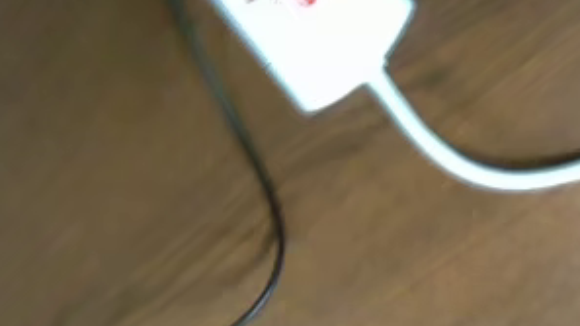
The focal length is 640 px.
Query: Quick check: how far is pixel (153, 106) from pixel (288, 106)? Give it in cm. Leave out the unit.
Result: 7.6
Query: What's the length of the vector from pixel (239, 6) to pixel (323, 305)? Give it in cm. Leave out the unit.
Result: 16.0
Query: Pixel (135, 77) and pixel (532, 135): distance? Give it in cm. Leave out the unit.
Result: 20.5
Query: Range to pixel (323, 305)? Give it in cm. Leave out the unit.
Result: 34.1
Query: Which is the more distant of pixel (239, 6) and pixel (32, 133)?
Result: pixel (32, 133)
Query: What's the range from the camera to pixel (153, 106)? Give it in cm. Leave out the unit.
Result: 34.7
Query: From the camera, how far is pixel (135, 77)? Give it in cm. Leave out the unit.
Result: 34.6
